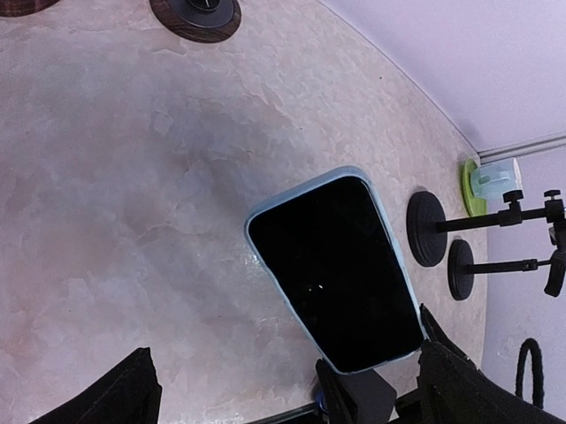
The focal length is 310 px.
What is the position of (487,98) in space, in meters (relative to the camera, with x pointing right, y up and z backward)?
(0.434, 0.243, -0.537)

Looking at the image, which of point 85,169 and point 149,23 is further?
point 149,23

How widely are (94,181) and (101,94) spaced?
0.212ft

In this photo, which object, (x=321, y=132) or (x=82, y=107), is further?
(x=321, y=132)

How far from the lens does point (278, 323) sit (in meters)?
0.252

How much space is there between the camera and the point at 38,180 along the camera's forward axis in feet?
0.505

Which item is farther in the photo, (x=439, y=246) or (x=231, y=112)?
(x=439, y=246)

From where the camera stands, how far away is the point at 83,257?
0.550ft

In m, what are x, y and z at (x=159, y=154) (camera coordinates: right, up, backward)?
(-0.089, 0.042, -0.210)

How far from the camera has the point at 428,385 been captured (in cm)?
8.4

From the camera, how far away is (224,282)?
0.746ft

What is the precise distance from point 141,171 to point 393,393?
14.59 inches

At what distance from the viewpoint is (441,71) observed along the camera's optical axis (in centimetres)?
50.0

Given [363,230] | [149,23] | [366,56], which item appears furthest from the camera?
[366,56]

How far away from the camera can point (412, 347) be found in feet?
0.625

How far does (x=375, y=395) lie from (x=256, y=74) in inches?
14.40

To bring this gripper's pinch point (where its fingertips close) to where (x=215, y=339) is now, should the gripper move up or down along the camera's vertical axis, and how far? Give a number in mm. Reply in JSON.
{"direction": "down", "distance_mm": 44}

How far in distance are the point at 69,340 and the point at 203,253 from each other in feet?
0.375

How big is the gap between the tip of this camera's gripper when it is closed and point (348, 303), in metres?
0.098

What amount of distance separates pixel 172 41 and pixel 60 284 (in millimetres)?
205

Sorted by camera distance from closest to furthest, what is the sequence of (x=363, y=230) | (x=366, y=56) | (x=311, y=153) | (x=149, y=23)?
(x=363, y=230)
(x=149, y=23)
(x=311, y=153)
(x=366, y=56)

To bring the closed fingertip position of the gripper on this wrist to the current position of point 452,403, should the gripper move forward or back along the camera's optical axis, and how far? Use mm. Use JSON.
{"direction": "back", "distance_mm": 24}

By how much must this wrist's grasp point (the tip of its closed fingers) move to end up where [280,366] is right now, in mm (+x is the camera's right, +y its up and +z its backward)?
(-4, -81, -152)

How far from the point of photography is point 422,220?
1.325 feet

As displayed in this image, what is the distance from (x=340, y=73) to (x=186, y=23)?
206 mm

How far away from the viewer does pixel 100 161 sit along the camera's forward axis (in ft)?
0.597

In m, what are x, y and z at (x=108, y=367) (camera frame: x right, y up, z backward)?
(-0.114, -0.101, -0.164)
